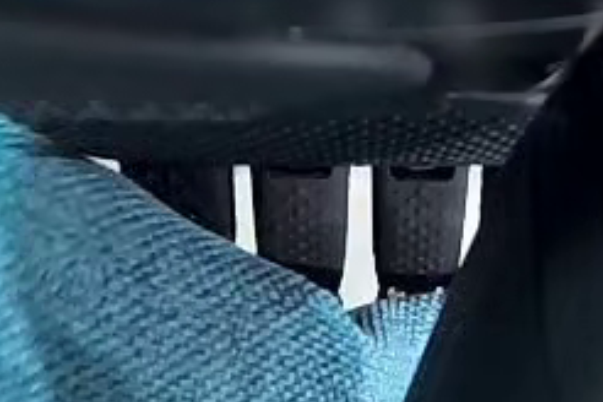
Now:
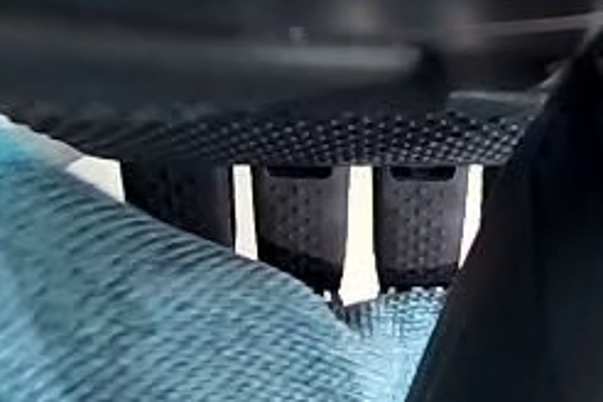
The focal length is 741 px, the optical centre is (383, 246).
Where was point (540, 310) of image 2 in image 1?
on the gripper
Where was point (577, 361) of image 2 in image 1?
on the gripper
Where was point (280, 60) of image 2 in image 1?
on the gripper
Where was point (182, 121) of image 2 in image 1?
on the gripper
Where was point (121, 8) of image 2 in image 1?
on the gripper
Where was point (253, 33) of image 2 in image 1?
on the gripper
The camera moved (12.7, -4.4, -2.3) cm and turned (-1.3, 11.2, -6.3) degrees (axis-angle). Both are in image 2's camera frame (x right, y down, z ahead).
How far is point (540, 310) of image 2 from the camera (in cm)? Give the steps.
In image 1: it moves with the camera, so can't triangulate
Depth by eye ≈ 7.4 cm
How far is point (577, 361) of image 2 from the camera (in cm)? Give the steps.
In image 1: it moves with the camera, so can't triangulate
Depth by eye ≈ 7.0 cm
